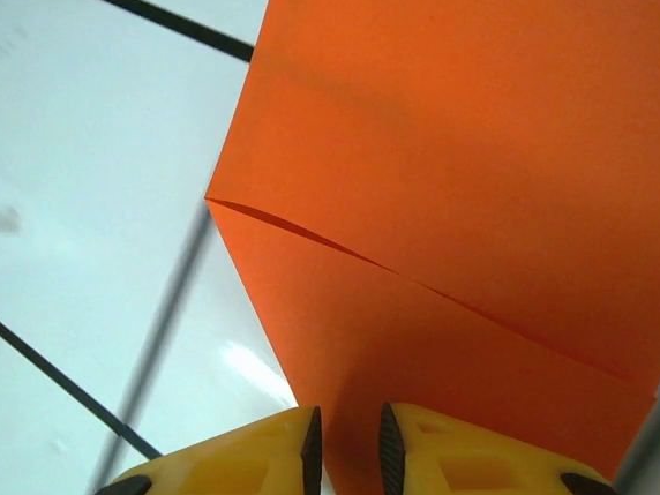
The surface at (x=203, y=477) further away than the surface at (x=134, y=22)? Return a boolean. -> False
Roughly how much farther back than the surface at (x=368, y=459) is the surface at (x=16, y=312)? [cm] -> The surface at (x=16, y=312) is 4.2 cm farther back.
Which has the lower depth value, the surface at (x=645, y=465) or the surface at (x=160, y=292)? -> The surface at (x=645, y=465) sits closer.
